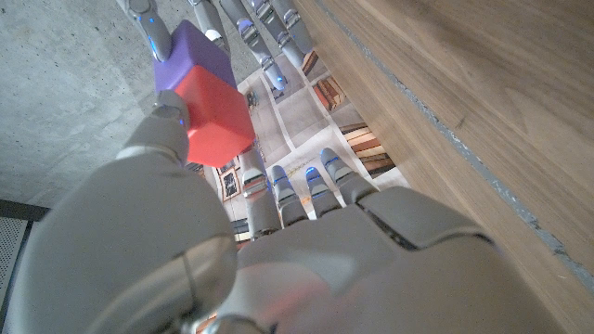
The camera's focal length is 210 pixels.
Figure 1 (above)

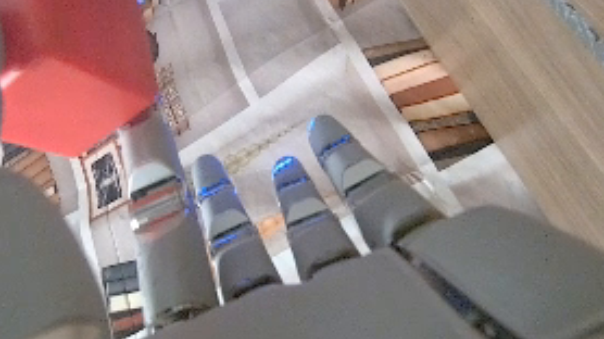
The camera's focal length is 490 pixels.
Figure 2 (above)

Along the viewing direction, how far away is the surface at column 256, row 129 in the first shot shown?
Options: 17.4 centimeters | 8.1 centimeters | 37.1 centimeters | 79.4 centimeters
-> 79.4 centimeters
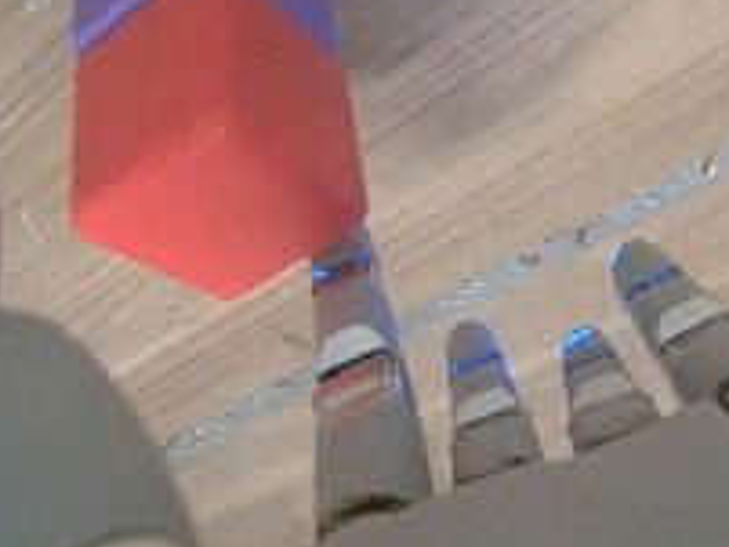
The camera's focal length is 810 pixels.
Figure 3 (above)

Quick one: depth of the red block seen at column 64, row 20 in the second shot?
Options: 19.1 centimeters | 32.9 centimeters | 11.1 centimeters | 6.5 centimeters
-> 11.1 centimeters
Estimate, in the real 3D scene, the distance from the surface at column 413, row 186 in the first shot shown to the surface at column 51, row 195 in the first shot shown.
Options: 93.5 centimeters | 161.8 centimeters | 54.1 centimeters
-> 161.8 centimeters
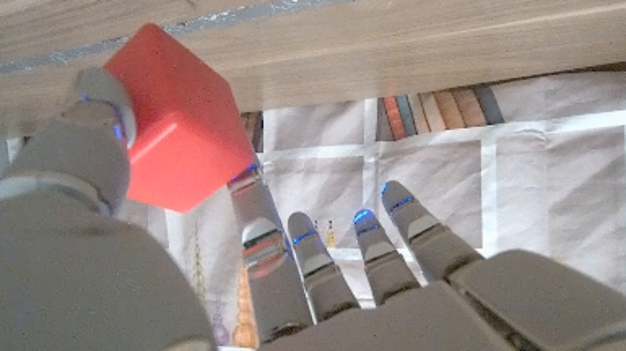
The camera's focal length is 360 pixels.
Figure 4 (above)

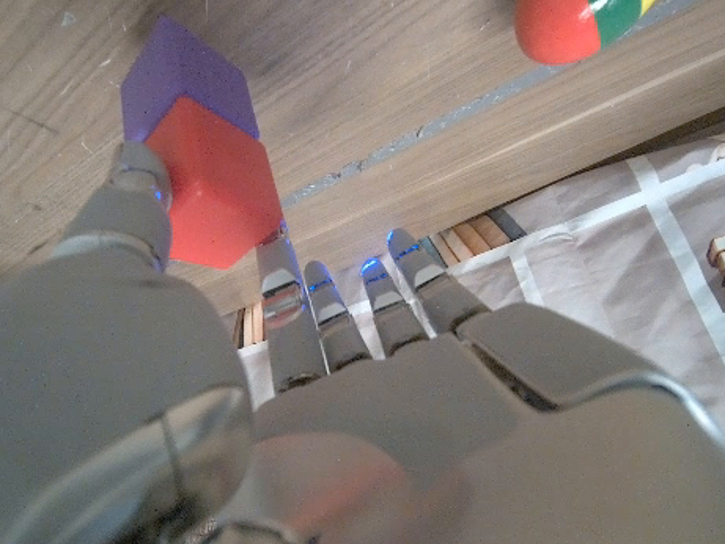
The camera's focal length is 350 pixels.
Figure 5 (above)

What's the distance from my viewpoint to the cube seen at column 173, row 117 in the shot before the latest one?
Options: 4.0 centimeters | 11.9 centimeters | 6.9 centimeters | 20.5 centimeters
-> 11.9 centimeters
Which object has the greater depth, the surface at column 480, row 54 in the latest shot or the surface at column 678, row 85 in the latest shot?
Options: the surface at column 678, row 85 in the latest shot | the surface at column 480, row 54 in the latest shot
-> the surface at column 678, row 85 in the latest shot
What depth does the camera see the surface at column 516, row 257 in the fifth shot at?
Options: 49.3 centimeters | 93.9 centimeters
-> 49.3 centimeters
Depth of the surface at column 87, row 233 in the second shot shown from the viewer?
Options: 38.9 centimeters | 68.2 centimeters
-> 68.2 centimeters
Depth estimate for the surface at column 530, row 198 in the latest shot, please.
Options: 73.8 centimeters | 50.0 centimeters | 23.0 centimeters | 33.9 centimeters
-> 50.0 centimeters
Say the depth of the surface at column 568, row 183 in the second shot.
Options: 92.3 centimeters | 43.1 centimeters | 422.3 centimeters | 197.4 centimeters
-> 43.1 centimeters
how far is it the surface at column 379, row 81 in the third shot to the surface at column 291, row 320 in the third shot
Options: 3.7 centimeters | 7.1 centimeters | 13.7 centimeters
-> 13.7 centimeters
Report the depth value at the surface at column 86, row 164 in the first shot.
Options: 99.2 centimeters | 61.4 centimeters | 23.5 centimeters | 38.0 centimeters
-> 99.2 centimeters
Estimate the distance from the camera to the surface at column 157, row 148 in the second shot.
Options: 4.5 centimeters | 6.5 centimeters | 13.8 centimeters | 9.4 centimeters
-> 13.8 centimeters
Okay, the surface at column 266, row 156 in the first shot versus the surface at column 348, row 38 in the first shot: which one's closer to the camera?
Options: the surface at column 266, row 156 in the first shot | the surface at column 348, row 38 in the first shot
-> the surface at column 348, row 38 in the first shot
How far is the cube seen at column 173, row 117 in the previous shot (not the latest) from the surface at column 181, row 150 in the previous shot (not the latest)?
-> 1.1 centimeters
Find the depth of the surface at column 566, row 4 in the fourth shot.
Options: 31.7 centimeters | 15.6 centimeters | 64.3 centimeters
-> 31.7 centimeters
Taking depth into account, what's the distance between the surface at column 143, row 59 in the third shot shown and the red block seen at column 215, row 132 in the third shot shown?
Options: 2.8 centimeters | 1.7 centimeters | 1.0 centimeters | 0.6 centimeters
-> 2.8 centimeters
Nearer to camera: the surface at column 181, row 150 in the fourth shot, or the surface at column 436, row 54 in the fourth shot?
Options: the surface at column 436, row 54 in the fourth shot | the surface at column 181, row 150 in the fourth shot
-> the surface at column 181, row 150 in the fourth shot
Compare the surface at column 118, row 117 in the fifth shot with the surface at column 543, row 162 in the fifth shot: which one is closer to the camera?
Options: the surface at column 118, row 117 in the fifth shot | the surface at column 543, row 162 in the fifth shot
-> the surface at column 118, row 117 in the fifth shot
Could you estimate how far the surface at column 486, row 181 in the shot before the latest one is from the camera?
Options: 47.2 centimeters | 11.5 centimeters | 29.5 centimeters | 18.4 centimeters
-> 47.2 centimeters
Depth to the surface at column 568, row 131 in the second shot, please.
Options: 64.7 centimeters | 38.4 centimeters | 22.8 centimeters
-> 38.4 centimeters
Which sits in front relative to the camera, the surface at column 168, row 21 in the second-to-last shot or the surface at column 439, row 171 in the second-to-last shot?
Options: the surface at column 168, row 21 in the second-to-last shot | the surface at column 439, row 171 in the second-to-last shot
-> the surface at column 168, row 21 in the second-to-last shot
